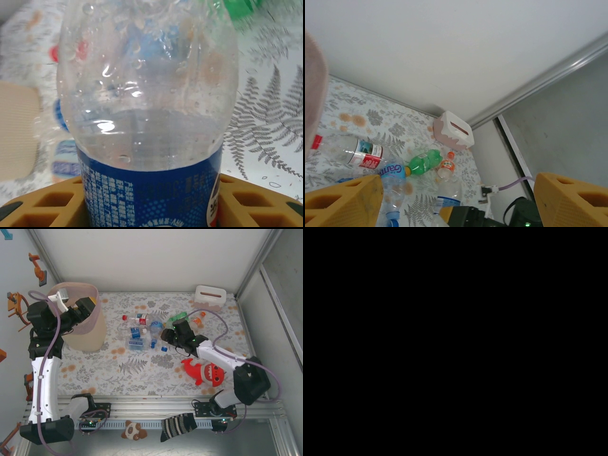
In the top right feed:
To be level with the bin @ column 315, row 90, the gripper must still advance 11.6 cm.
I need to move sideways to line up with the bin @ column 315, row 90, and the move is 15.1 cm left.
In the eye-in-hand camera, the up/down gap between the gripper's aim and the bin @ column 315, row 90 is 1.0 cm up.
